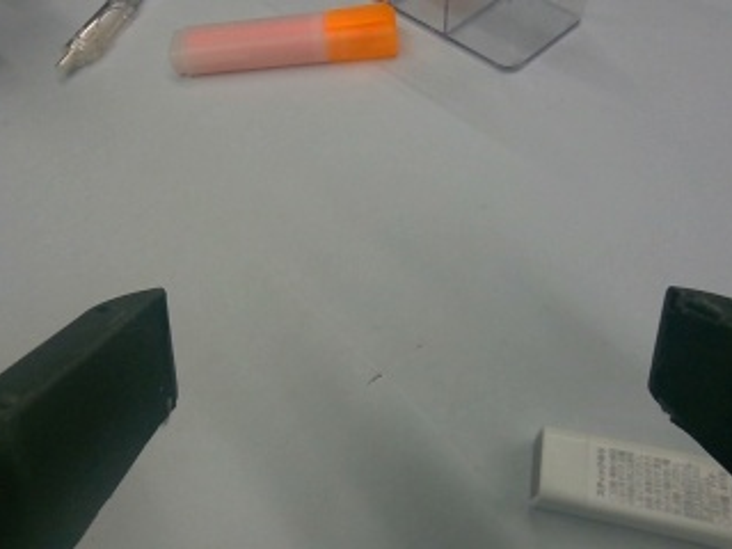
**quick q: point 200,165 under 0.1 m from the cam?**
no

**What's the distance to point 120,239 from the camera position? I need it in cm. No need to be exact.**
21

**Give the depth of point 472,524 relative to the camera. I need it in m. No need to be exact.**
0.14

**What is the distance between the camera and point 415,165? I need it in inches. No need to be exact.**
8

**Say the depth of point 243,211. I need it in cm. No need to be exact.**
21

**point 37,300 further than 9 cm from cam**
yes

